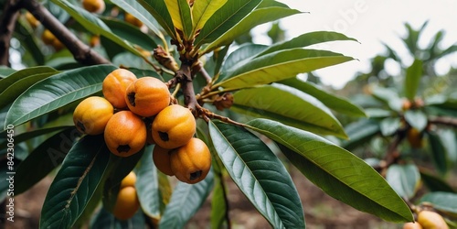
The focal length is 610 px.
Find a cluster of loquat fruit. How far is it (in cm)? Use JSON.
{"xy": [144, 124], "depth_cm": 55.4}
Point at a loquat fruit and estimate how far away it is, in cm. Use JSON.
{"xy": [125, 134], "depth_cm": 52.3}
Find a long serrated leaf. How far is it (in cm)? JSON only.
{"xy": [336, 170], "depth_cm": 54.7}
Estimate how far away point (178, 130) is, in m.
0.52
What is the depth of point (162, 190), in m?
0.79
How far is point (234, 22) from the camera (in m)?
0.60
